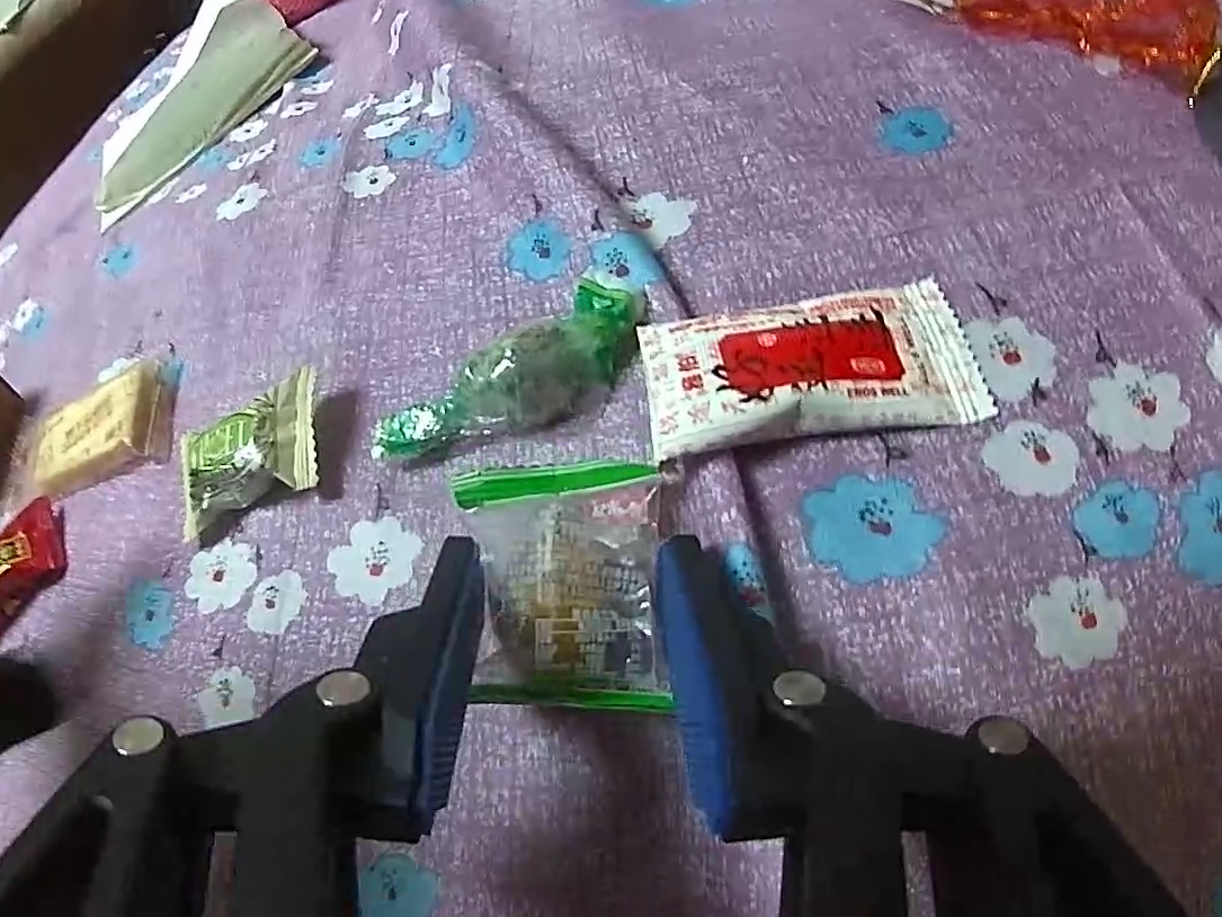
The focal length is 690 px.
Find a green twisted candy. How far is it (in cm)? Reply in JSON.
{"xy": [510, 381], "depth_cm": 15.4}
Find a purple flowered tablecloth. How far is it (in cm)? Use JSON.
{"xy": [803, 144], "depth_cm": 18.7}
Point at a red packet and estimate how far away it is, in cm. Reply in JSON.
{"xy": [3, 578], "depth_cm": 17.5}
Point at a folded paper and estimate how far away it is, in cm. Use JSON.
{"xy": [206, 88], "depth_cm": 33.6}
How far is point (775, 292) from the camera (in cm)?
16.0
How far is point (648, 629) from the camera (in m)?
0.12
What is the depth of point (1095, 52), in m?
0.17
